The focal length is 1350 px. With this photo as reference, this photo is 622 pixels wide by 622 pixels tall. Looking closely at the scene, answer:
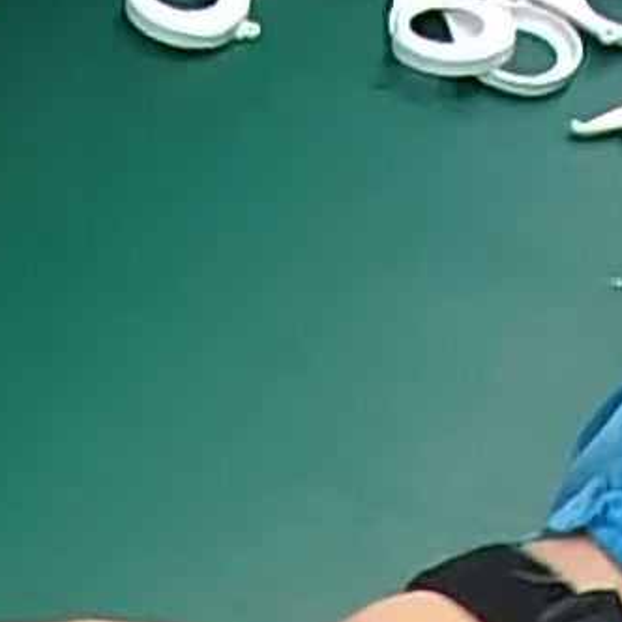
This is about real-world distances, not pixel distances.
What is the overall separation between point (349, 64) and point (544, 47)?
0.250ft

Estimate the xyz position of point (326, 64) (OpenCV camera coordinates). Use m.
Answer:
(0.006, -0.092, 0.525)

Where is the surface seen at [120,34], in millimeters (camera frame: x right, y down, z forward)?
(-72, -103, 517)

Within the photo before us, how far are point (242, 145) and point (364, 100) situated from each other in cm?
4.8

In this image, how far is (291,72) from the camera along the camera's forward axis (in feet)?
1.72

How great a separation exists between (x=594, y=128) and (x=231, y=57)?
0.14 m

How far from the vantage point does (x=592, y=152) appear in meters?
0.50

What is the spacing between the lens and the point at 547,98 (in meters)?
0.52

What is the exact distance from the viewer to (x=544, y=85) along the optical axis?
20.61 inches

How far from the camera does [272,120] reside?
1.690 ft

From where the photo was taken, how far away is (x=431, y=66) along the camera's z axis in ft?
1.68

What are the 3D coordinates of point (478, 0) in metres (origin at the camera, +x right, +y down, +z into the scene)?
(0.064, -0.118, 0.537)

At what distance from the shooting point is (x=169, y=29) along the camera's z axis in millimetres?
503

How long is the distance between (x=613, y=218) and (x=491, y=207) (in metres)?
0.04

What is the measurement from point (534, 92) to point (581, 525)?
0.27m

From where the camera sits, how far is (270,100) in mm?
516

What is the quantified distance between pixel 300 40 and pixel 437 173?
0.08 m

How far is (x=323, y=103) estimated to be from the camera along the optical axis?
0.52 m
